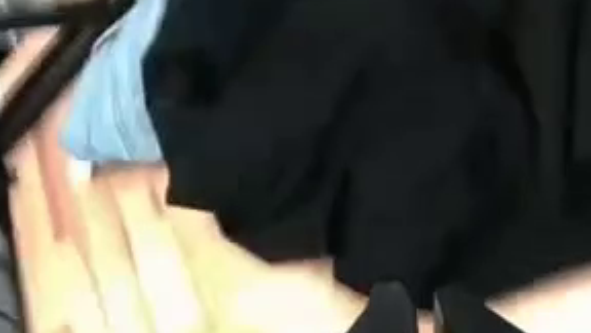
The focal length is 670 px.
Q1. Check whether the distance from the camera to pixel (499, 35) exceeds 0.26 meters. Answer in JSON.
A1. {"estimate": true}

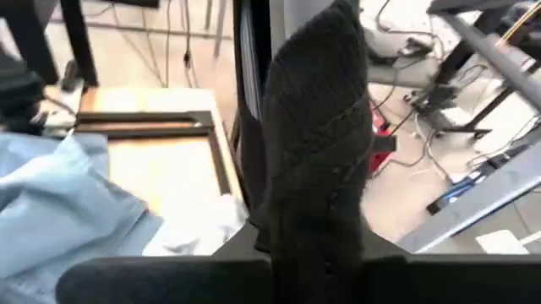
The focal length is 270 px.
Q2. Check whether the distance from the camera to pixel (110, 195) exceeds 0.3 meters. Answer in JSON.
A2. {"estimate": true}

